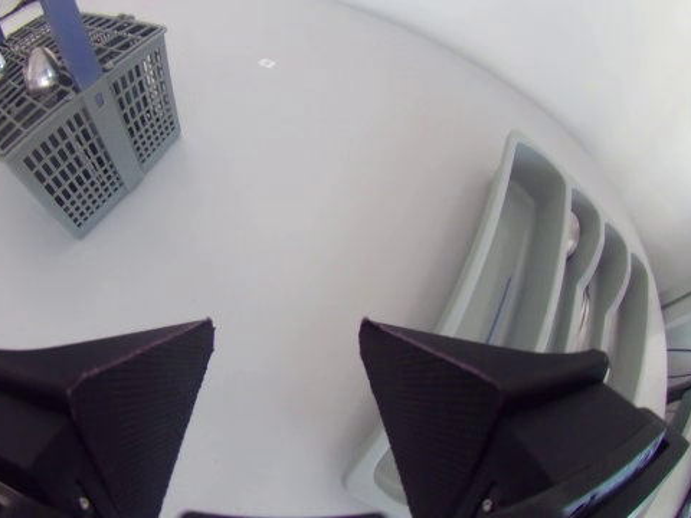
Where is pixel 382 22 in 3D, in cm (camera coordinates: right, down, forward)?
(8.0, -39.7, 44.9)

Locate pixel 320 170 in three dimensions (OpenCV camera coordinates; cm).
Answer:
(-2.1, -7.9, 28.5)

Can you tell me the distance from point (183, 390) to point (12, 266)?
26.0 cm

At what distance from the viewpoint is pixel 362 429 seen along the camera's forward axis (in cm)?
20.9

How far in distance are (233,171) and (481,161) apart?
272 millimetres

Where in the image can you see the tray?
(520, 246)

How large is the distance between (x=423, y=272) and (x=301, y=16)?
428mm

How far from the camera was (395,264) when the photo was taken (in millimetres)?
265

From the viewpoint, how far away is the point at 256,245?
24.3 cm

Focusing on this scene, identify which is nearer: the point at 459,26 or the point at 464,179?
the point at 464,179

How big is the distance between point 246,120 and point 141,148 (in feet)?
0.365

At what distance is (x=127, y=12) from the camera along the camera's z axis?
0.347m

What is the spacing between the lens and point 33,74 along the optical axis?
4.19 inches

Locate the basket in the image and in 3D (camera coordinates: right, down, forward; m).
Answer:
[74,123], at (-0.163, -0.084, 0.136)

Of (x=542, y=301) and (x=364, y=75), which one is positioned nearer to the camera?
(x=542, y=301)

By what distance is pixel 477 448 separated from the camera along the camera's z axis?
2.10 inches

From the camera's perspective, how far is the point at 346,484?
16.6 centimetres

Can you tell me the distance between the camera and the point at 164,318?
0.204 metres
